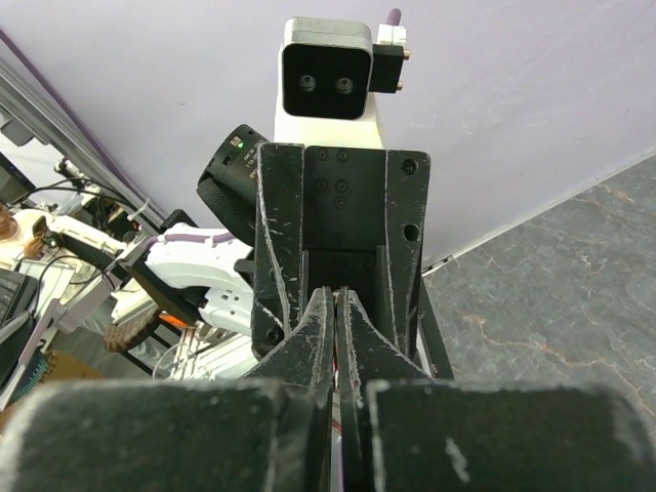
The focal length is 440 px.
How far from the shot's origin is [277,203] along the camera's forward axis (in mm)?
193

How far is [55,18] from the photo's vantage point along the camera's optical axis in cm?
57.8

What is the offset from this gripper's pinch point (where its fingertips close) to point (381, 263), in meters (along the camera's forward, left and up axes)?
(0.040, -0.020, 0.010)

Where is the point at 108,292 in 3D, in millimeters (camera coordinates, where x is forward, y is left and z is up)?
(748, 367, -78)

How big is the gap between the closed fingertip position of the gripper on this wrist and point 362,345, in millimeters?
55

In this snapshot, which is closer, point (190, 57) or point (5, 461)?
point (5, 461)

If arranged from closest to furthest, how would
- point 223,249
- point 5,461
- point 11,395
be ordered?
point 5,461
point 223,249
point 11,395

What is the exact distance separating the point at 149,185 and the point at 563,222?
653 mm

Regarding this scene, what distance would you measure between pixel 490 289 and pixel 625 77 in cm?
37.5

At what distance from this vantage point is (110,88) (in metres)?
0.632

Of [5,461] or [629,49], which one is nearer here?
[5,461]

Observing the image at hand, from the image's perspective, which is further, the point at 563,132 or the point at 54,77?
the point at 563,132

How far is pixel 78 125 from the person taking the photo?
26.19 inches

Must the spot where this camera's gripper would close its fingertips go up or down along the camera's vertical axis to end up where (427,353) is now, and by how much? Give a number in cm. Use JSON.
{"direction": "down", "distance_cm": 13.8}

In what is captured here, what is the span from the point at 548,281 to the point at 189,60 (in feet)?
1.908

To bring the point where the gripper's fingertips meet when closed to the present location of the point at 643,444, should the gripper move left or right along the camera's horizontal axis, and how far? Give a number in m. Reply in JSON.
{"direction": "right", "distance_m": 0.020}

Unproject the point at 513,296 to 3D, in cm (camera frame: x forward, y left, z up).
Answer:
(62.0, -26.4, -7.3)

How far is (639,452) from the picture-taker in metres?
0.030

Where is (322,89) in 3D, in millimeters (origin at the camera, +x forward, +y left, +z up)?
(214, 2, 76)

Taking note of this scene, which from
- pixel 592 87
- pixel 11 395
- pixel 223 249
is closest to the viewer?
pixel 223 249

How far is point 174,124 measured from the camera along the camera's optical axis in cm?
66.3

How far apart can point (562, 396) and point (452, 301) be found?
2.216 ft

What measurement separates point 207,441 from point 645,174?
2.532ft

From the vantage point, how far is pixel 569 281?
581mm

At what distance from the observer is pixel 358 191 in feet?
0.672

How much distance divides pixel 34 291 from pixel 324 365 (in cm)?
66.9

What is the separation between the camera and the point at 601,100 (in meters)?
0.659
